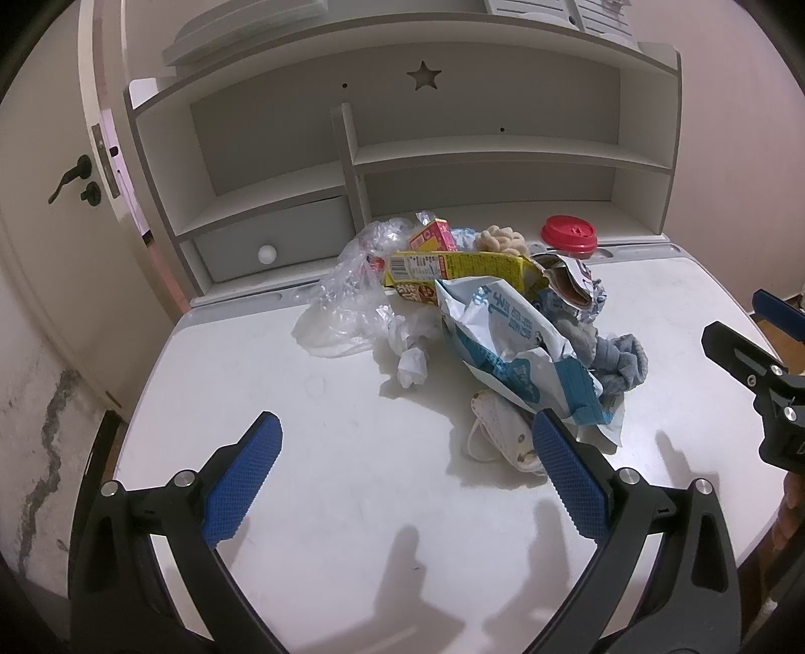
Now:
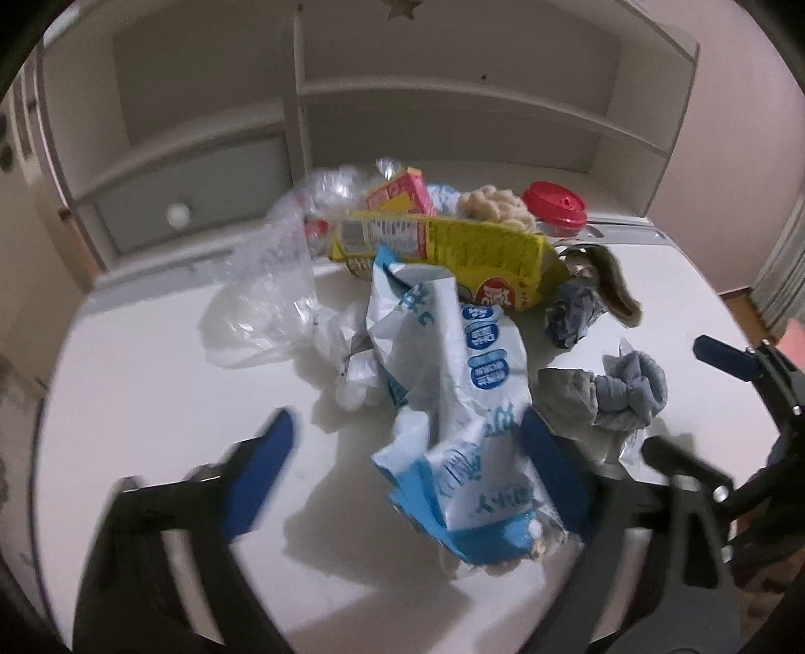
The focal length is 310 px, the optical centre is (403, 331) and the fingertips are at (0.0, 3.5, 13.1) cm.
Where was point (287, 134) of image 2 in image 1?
[349, 196]
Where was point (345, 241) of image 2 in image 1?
[393, 272]
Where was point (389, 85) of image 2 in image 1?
[422, 153]
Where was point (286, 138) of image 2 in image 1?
[348, 199]
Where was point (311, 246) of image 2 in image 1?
[376, 275]
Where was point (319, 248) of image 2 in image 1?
[380, 277]
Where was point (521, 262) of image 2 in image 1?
[511, 278]
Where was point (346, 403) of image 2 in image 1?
[402, 382]
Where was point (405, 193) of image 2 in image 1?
[434, 237]
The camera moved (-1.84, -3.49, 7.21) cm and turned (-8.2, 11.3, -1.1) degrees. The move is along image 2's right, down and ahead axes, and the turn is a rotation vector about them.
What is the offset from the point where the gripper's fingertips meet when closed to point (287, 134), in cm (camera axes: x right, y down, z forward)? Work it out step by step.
In image 1: (349, 196)
Lens distortion: too large to triangulate
Depth ≈ 19.8 cm
Right of the camera ≈ -9.2 cm
Down from the camera ≈ -15.7 cm
Offset = (right, down, depth) - fingertips = (-9.2, -15.7, 19.8) - (0.0, 3.5, 13.1) = (-9.2, -19.2, 6.7) cm
Would the fingertips close on that exact spot? no
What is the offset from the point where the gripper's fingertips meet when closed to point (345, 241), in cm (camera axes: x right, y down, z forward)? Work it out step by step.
In image 1: (393, 272)
Lens distortion: too large to triangulate
Depth ≈ 17.8 cm
Right of the camera ≈ -3.5 cm
Down from the camera ≈ -5.4 cm
Offset = (right, down, depth) - fingertips = (-3.5, -5.4, 17.8) - (0.0, 3.5, 13.1) = (-3.5, -8.9, 4.7) cm
Would the fingertips close on that exact spot? no
